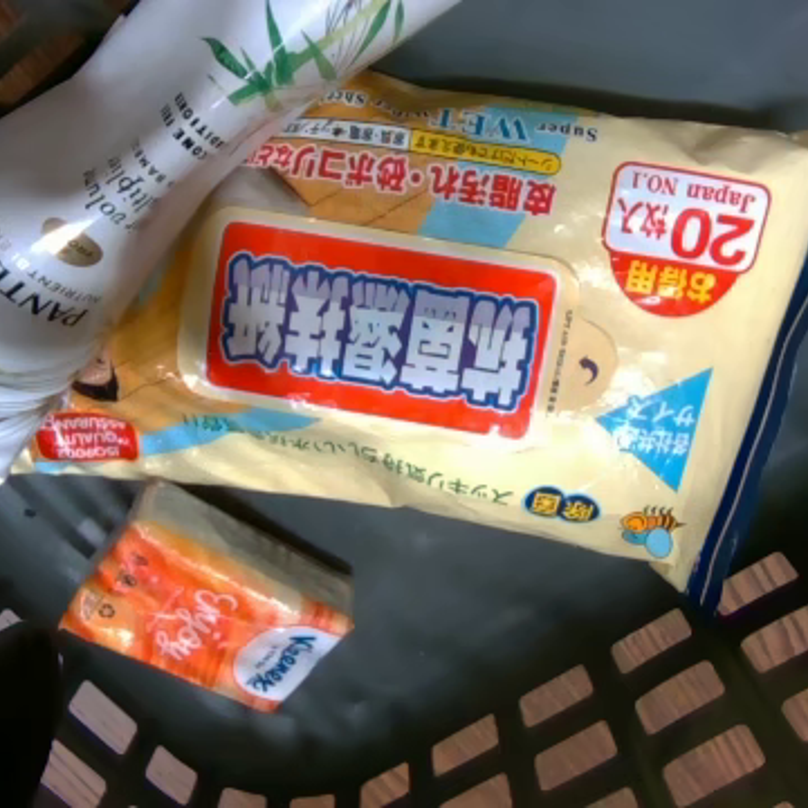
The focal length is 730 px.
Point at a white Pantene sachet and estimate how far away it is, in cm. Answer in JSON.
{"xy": [48, 205], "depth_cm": 13.8}
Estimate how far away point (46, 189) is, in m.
0.139
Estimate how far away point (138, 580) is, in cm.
20.7
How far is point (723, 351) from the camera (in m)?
0.178
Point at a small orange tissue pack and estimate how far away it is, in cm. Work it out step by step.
Position in the image: (207, 611)
Edge pixels: (106, 549), (318, 663)
Apparent size = √((318 − 106)² + (663 − 549)²) = 241 px
Real size ≈ 7.3 cm
Depth = focal length × real size ÷ apparent size = 730 × 7.3 ÷ 241 = 22.1 cm
